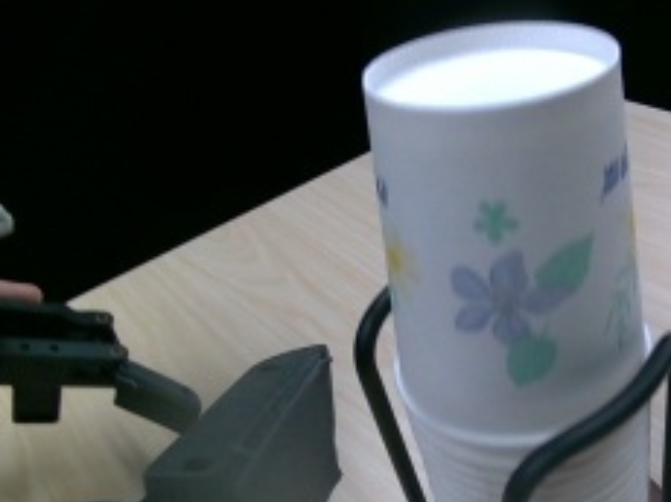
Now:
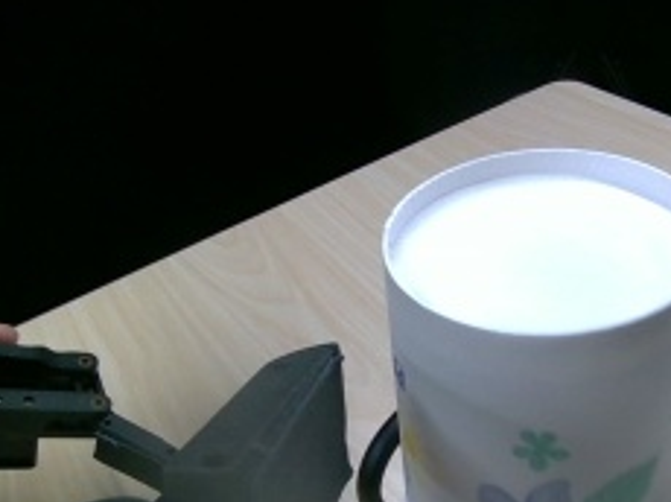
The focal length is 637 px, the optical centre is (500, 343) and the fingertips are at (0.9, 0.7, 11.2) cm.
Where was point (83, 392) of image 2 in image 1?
[102, 343]
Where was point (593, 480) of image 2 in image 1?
[541, 251]
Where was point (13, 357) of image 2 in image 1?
[37, 313]
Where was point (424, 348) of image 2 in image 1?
[400, 149]
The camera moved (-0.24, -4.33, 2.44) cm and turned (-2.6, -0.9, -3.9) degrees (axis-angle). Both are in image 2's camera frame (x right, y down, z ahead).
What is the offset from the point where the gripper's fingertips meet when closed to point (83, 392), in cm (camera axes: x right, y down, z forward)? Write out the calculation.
Match in image 1: (102, 343)
Lens distortion: small
Without the rotation = (102, 343) rotated by (2.6, 0.9, 3.9) degrees = (117, 288)
Disparity in y = 288 - 392 = -104 px
Pixels from centre = 288 - 343 = -55 px
Depth = (focal length * move down - pixels from centre * move ahead) / disparity = (637 * (-4.33) - (-55) * 2.44) / (-104) = (-2758.21 - (-134.2)) / (-104) = -2624.01 / (-104) = 25.2 cm
Right of the camera: about -16.7 cm
Down from the camera: about 2.0 cm
Offset = (right, down, depth) - fingertips = (-16.7, 2.0, 25.2) - (0.9, 0.7, 11.2) = (-17.6, 1.3, 14.0) cm
Between the fingers? no
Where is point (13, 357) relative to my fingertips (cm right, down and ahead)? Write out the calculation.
Match in image 1: (37, 313)
Lens distortion: small
Without the rotation = (37, 313) rotated by (2.6, 0.9, 3.9) degrees = (54, 254)
Disparity in y = 254 - 357 = -103 px
Pixels from centre = 254 - 343 = -89 px
Depth = (focal length * move down - pixels from centre * move ahead) / disparity = (637 * (-4.33) - (-89) * 2.44) / (-103) = (-2758.21 - (-217.16)) / (-103) = -2541.05 / (-103) = 24.7 cm
Right of the camera: about -19.1 cm
Down from the camera: about 0.6 cm
Offset = (right, down, depth) - fingertips = (-19.1, 0.6, 24.7) - (0.9, 0.7, 11.2) = (-20.0, -0.1, 13.5) cm
Between the fingers? no
